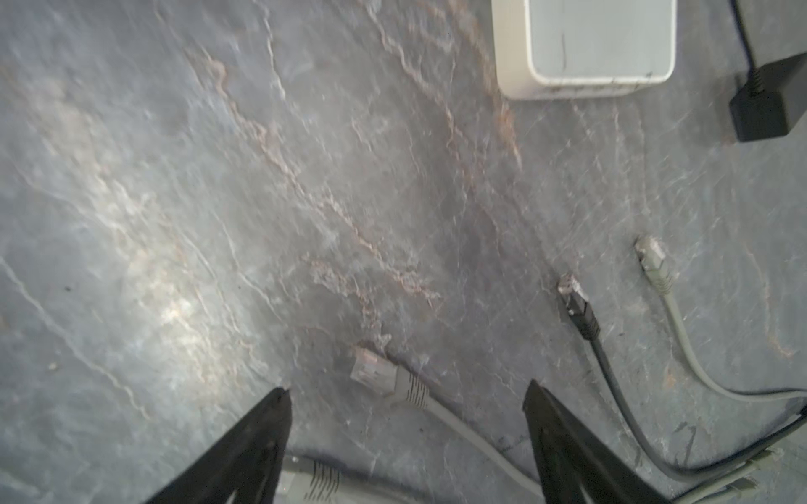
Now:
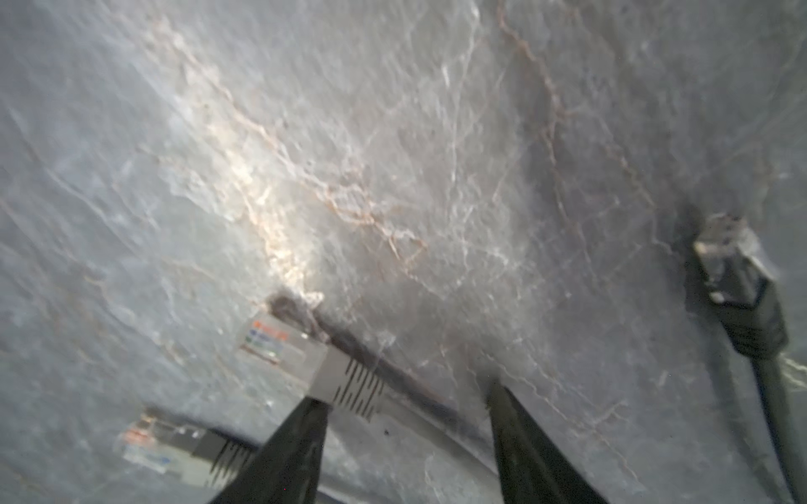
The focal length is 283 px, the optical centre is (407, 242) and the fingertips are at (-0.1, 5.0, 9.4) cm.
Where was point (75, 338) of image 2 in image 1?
[217, 391]
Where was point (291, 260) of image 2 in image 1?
[376, 316]
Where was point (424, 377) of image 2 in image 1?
[444, 382]
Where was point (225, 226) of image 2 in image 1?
[341, 299]
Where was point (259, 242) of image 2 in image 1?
[359, 307]
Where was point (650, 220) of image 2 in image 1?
[539, 279]
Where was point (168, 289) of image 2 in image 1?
[297, 343]
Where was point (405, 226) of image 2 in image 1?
[436, 291]
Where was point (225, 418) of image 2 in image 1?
[313, 442]
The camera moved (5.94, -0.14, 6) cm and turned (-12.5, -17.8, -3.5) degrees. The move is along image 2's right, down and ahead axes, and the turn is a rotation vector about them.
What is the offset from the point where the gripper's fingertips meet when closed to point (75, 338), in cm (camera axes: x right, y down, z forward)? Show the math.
In image 1: (217, 391)
Lens distortion: small
Corrected for the turn = (217, 391) rotated by (12.5, 17.8, 3.5) degrees = (329, 298)
Shift in x = 329 - 75 = 254 px
Pixels from centre = 329 - 407 = -78 px
Depth = (focal length * move right - pixels from centre * move ahead) / shift = (283 * 5.94 - (-78) * 6) / 254 = (1681.02 - (-468)) / 254 = 2149.02 / 254 = 8.5 cm
Right of the camera: about -9.9 cm
Down from the camera: about 2.7 cm
Offset = (right, down, depth) - fingertips = (-9.9, 2.7, 8.5) - (-0.1, 5.0, 9.4) = (-9.8, -2.3, -0.9) cm
Would the fingertips close on that exact spot? no
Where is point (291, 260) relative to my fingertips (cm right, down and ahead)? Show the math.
In image 1: (376, 316)
Lens distortion: small
Corrected for the turn = (376, 316) rotated by (12.5, 17.8, 3.5) degrees = (462, 253)
Shift in x = 462 - 291 = 171 px
Pixels from centre = 462 - 407 = 55 px
Depth = (focal length * move right - pixels from centre * move ahead) / shift = (283 * 5.94 - 55 * 6) / 171 = (1681.02 - 330) / 171 = 1351.02 / 171 = 7.9 cm
Right of the camera = (x - centre x) * depth / focal length = (291 - 407) * 7.9 / 283 = -3.2 cm
Down from the camera = (y - centre y) * depth / focal length = (260 - 242) * 7.9 / 283 = 0.5 cm
Offset = (right, down, depth) - fingertips = (-3.2, 0.5, 7.9) - (-0.1, 5.0, 9.4) = (-3.1, -4.5, -1.5) cm
Would the fingertips close on that exact spot? no
